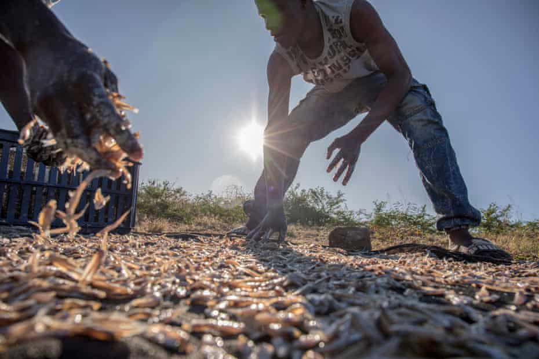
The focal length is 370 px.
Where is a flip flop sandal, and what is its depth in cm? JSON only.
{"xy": [482, 249], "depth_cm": 147.5}
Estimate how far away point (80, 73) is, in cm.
79.6
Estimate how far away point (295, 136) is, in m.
2.00
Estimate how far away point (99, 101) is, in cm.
79.7
